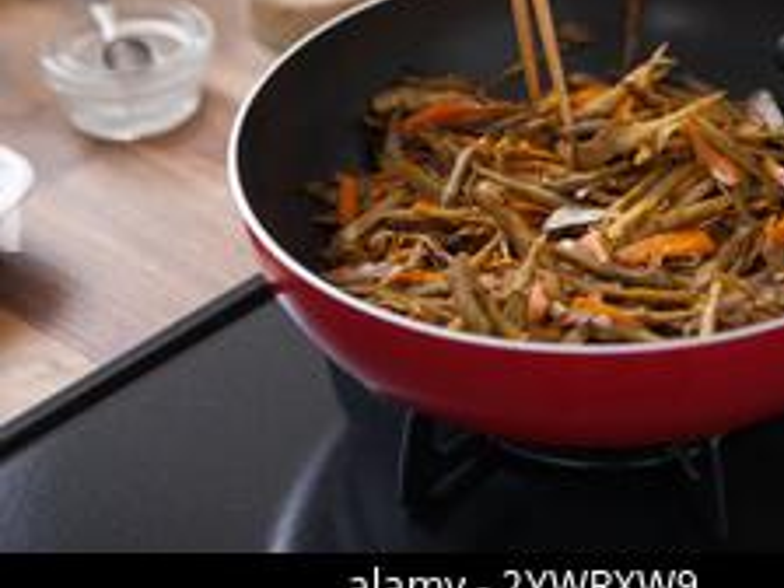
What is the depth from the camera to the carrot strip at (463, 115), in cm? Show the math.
Edge pixels: (405, 110), (514, 112)
Real size across the view ~ 4.8 cm
Apparent size = sqrt((514 - 405)**2 + (112 - 110)**2) = 109 px
Focal length ~ 3520 px
Depth = focal length * real size / apparent size = 3520 * 4.8 / 109 = 155.0 cm
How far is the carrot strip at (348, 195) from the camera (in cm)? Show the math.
Edge pixels: (349, 172), (349, 222)
Real size across the view ~ 2.1 cm
Apparent size = 222 - 172 = 50 px
Depth = focal length * real size / apparent size = 3520 * 2.1 / 50 = 147.8 cm
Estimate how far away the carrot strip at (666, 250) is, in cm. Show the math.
Edge pixels: (617, 254), (714, 241)
Real size across the view ~ 4.0 cm
Apparent size = sqrt((714 - 617)**2 + (254 - 241)**2) = 98 px
Depth = focal length * real size / apparent size = 3520 * 4.0 / 98 = 143.7 cm
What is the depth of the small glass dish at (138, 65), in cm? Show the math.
Edge pixels: (40, 61), (213, 61)
Real size across the view ~ 8.0 cm
Apparent size = 213 - 40 = 173 px
Depth = focal length * real size / apparent size = 3520 * 8.0 / 173 = 162.8 cm
